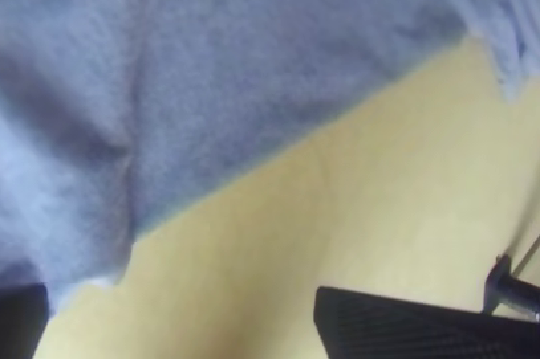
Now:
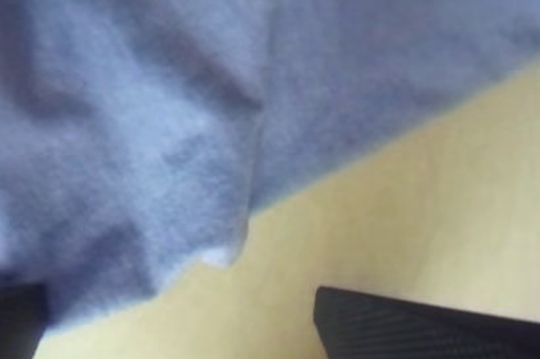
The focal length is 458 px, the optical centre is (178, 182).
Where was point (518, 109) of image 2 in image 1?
[423, 102]
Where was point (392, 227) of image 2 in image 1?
[282, 231]
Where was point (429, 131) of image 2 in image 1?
[316, 140]
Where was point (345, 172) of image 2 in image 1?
[227, 189]
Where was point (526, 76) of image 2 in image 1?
[432, 69]
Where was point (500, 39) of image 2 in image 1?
[400, 37]
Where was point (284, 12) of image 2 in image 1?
[155, 54]
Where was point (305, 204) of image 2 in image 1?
[190, 222]
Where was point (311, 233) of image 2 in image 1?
[198, 246]
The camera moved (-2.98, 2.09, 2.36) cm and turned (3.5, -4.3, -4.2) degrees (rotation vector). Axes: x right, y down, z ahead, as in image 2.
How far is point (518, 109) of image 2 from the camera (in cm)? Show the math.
In image 1: (423, 102)
Lens distortion: too large to triangulate
Estimated depth ≈ 20.9 cm
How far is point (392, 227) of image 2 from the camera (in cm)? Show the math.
In image 1: (282, 231)
Lens distortion: too large to triangulate
Estimated depth ≈ 18.4 cm
